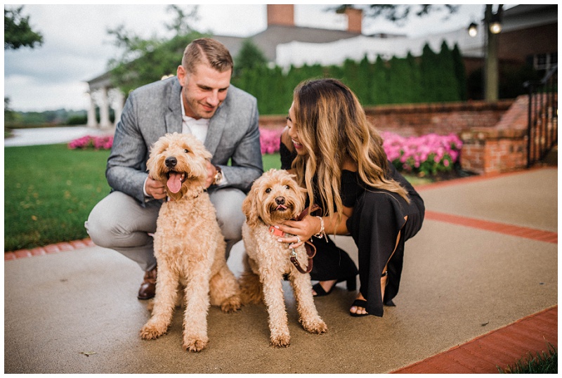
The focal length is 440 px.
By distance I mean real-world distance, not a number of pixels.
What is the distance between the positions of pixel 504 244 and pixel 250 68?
69.2ft

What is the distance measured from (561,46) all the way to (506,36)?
2068 centimetres

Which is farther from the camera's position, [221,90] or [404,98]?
[404,98]

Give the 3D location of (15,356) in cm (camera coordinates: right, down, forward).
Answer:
(-151, 95, 247)

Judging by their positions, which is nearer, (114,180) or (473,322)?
(473,322)

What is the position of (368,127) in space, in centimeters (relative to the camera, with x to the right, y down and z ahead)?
(61, -43, 306)

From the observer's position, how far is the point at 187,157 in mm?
2617

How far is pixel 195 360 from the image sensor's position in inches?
93.3

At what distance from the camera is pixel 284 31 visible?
3378 centimetres

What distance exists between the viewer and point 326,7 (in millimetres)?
18266

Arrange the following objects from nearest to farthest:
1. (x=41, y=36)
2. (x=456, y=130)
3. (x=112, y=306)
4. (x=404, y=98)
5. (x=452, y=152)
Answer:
1. (x=112, y=306)
2. (x=41, y=36)
3. (x=452, y=152)
4. (x=456, y=130)
5. (x=404, y=98)

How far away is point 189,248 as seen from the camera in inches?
106

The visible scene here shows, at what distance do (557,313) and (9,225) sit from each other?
5.89 m

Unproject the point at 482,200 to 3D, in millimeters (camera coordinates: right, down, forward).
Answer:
(2827, 162, 6105)

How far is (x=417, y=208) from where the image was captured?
3.05 m

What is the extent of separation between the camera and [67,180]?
369 inches

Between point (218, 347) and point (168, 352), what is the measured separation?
0.28 m

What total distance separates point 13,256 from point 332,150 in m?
3.51

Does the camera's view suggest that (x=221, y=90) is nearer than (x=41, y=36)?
Yes

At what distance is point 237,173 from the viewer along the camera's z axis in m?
3.39

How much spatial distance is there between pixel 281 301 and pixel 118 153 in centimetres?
173

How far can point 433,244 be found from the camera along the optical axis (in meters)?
4.35

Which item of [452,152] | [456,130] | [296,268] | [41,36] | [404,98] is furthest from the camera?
[404,98]
